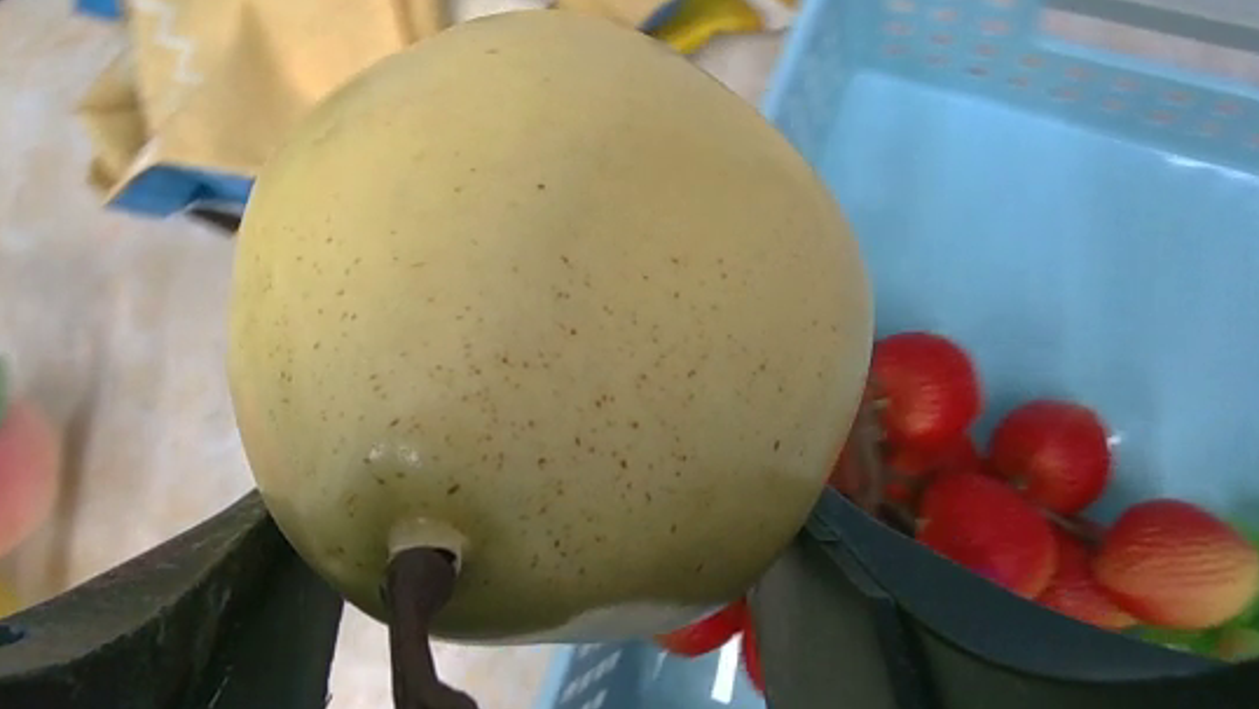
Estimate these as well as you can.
The pear near (544, 293) is approximately 0.068 metres in width.
The distance between the lens and the pear near (544, 293) is 0.086 metres.
